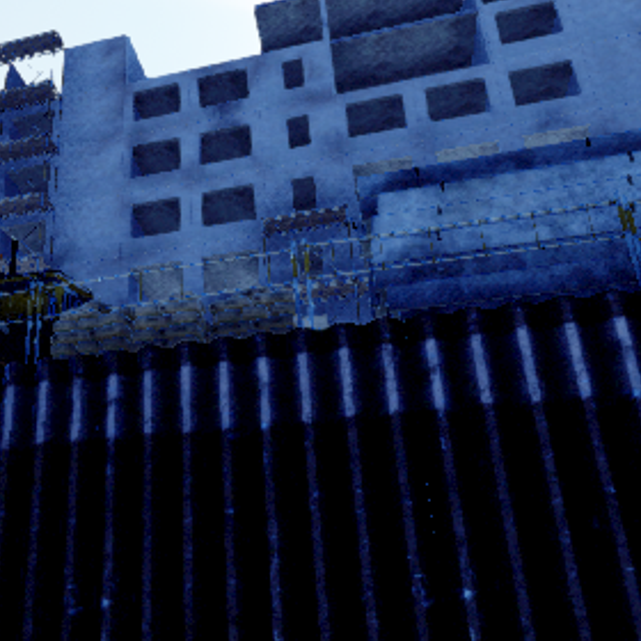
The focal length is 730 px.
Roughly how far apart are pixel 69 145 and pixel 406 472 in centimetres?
3905

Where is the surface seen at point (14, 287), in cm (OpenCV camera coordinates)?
(-591, -68, 1330)

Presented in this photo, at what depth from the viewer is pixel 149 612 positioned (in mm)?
8052

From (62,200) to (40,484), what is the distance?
34.8 metres

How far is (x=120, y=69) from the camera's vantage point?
44.0m

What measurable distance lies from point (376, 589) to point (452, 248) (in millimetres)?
4670

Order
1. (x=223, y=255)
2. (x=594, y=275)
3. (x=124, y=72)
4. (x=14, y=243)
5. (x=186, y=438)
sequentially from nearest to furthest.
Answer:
(x=186, y=438)
(x=594, y=275)
(x=14, y=243)
(x=223, y=255)
(x=124, y=72)

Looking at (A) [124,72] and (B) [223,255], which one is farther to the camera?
(A) [124,72]

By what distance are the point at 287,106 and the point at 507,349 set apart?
1364 inches

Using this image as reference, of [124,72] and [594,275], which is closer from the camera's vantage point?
[594,275]

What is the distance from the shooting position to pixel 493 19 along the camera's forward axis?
139 feet

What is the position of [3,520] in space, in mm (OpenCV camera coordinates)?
(-4049, 2554, 8628)

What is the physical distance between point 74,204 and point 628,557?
37.5m

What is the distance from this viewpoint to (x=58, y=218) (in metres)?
39.9

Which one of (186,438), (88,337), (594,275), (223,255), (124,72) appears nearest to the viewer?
(186,438)

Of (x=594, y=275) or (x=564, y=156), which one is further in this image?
(x=564, y=156)

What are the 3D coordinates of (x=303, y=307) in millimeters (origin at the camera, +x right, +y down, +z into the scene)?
(-1119, -603, 36147)

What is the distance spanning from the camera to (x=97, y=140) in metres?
41.9

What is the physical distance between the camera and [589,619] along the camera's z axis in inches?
308

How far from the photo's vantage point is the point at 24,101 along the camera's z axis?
43193 millimetres

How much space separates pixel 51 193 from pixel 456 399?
122 feet

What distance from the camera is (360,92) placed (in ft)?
135

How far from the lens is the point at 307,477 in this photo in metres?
8.60
